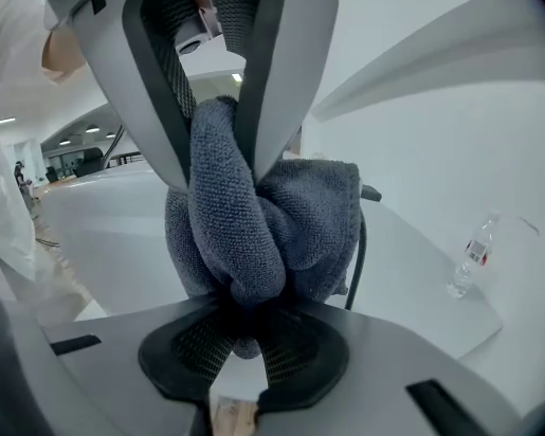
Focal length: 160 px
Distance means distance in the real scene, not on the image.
Query: What is the Euclidean distance between the point at (186, 268) and the point at (212, 316)? Roughly is fine. Answer in a sentence.
Result: It comes to 3 cm.
Query: What is the Euclidean distance between the point at (174, 195) and the point at (370, 153)? Roughly is fine. Answer in a sentence.
Result: It comes to 119 cm.
Query: What is the Euclidean distance between the point at (238, 266) and the point at (308, 207)? Roughly is fine. Answer in a sentence.
Result: It comes to 4 cm.
Query: the point at (370, 153) vs the point at (186, 268), which is further away
Answer in a sentence.
Result: The point at (370, 153), it's more distant.
Query: In terms of distance from the camera, does the point at (238, 266) exceed the point at (337, 116)? Yes or no?
Result: no
Query: How far does the point at (308, 207) lie from the point of view of this shot? Roughly is fine. Tell me briefly.
Result: 7 cm.
Query: Tell me the distance from the viewpoint to the point at (212, 316). Roughly is fine. Answer in a sentence.
Result: The depth is 7 cm.
